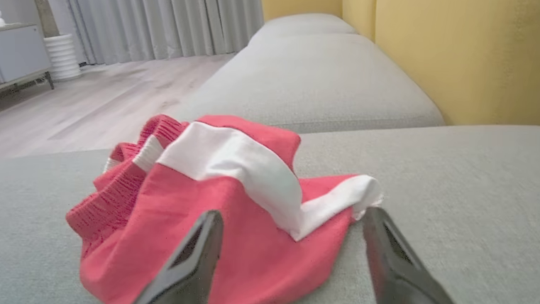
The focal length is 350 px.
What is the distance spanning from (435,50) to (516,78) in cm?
27.7

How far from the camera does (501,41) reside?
55.9cm

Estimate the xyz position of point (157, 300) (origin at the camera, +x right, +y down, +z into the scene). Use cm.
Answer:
(-2.4, 3.1, 7.2)

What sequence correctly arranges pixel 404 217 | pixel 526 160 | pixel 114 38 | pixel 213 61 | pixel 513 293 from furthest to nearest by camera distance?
pixel 114 38 → pixel 213 61 → pixel 526 160 → pixel 404 217 → pixel 513 293

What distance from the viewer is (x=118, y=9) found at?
3746 mm

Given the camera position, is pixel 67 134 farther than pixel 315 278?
Yes

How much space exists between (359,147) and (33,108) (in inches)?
103.32

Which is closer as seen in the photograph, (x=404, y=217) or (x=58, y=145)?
(x=404, y=217)

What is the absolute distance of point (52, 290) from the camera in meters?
0.236

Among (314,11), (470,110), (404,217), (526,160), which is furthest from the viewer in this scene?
(314,11)

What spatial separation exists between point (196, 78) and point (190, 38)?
1.192m

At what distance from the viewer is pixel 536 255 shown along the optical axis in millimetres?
220

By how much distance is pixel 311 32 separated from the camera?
1.726 m

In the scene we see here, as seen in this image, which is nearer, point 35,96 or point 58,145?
point 58,145

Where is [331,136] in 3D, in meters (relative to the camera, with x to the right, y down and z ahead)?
(0.080, -0.019, 0.457)

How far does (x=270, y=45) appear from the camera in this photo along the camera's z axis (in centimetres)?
130.9

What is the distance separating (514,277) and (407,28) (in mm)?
972

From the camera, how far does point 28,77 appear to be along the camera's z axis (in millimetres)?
2669

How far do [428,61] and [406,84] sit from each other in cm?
15.0

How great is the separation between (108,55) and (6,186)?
393.1 centimetres

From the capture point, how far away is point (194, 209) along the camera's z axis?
0.678ft

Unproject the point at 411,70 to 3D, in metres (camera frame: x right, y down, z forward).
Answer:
(0.394, -0.226, 0.983)

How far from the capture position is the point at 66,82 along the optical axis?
3.174 m
